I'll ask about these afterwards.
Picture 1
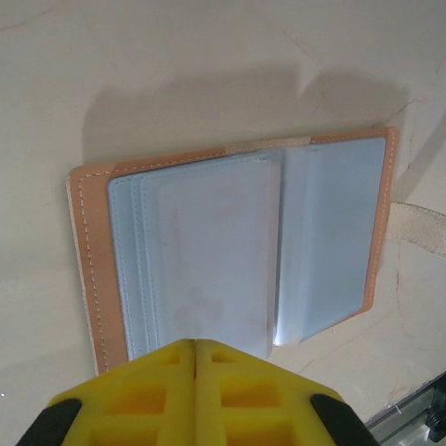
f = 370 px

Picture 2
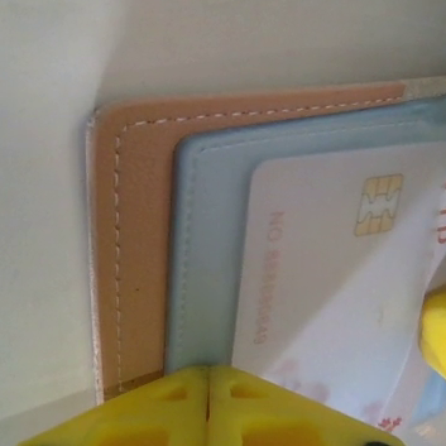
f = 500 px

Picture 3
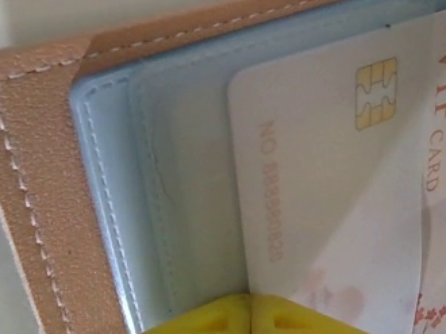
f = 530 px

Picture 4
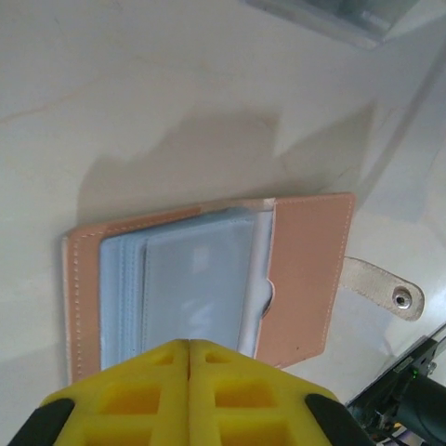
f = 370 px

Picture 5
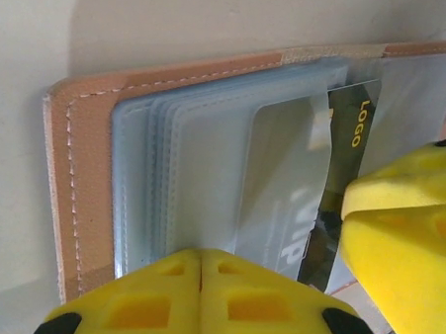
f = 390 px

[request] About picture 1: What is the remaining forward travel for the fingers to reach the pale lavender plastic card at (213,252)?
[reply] About 5 cm.
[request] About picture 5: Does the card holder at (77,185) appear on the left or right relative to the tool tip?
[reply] Left, as far as I can tell.
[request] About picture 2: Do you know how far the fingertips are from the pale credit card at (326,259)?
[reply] About 3 cm straight-line.
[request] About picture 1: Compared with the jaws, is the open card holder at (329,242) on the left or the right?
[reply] The open card holder at (329,242)? right.
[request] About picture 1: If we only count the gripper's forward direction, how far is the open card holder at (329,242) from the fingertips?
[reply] 8 cm.
